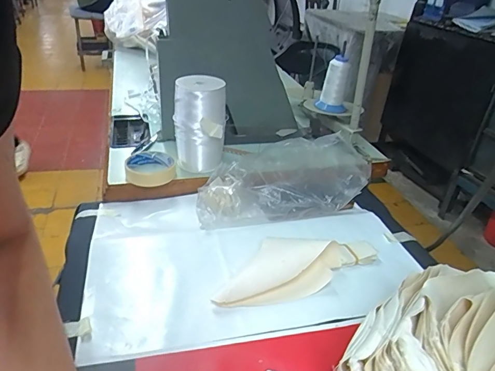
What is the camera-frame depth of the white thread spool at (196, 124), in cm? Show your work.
Edge pixels: (199, 74), (199, 173)
Physical size across the line of sight: about 17.6 cm
Size in pixels = 173 - 74 = 99 px
Focal length: about 400 px
Distance = focal length * physical size / size in pixels = 400 * 17.6 / 99 = 71.1 cm
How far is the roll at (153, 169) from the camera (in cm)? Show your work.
Edge pixels: (124, 169), (175, 169)
Physical size across the line of sight: about 9.0 cm
Size in pixels = 175 - 124 = 51 px
Distance = focal length * physical size / size in pixels = 400 * 9.0 / 51 = 70.6 cm
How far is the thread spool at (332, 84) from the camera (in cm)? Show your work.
Edge pixels: (347, 58), (327, 113)
Physical size across the line of sight: about 12.4 cm
Size in pixels = sqrt((347 - 327)^2 + (113 - 58)^2) = 59 px
Distance = focal length * physical size / size in pixels = 400 * 12.4 / 59 = 84.1 cm
